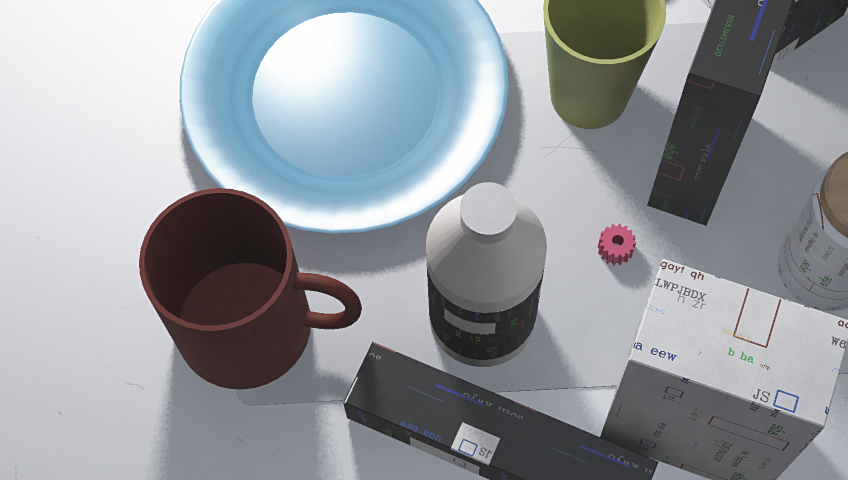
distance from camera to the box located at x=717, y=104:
782 mm
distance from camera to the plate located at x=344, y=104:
957 mm
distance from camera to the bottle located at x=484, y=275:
768 mm
